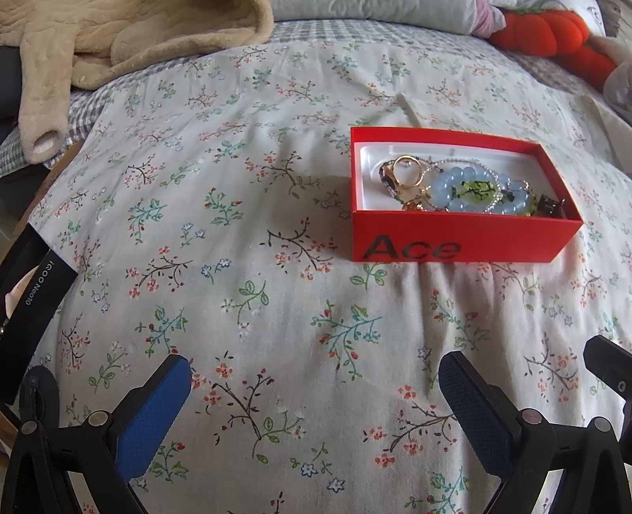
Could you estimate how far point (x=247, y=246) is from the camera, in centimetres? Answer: That's 21.9 centimetres.
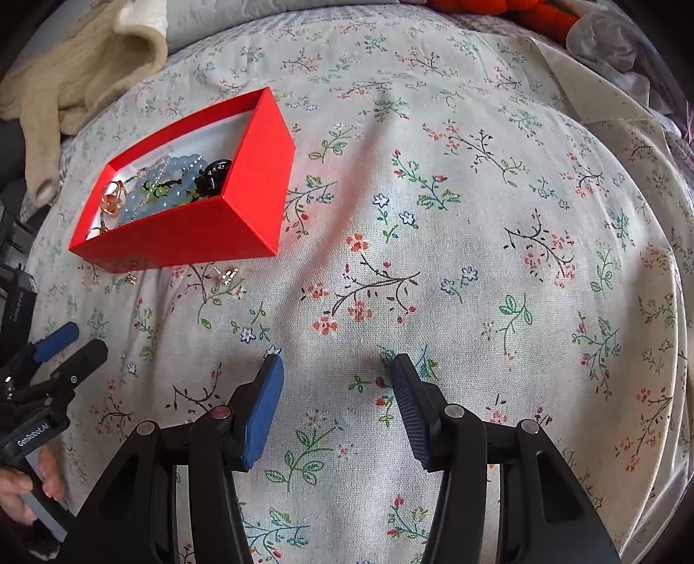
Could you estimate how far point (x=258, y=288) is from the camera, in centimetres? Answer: That's 14.2 centimetres.
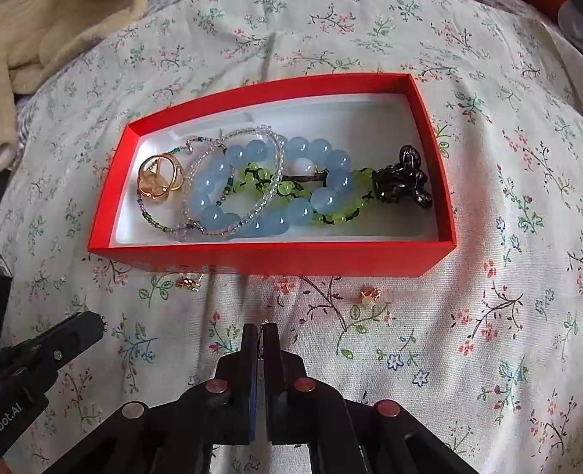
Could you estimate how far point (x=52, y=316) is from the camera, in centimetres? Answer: That's 16.8 centimetres.
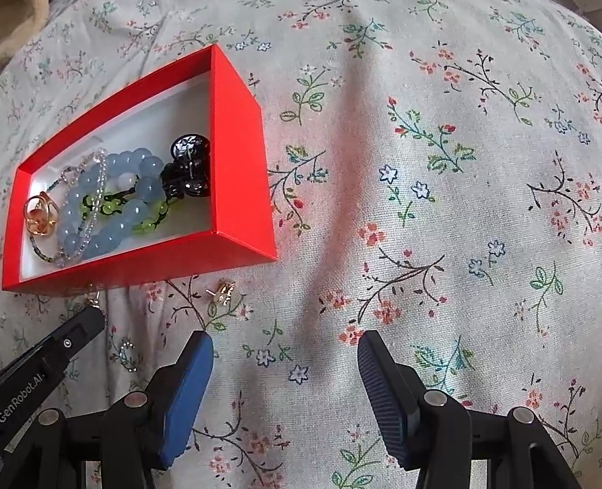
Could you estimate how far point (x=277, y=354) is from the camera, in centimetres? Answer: That's 14.2 centimetres.
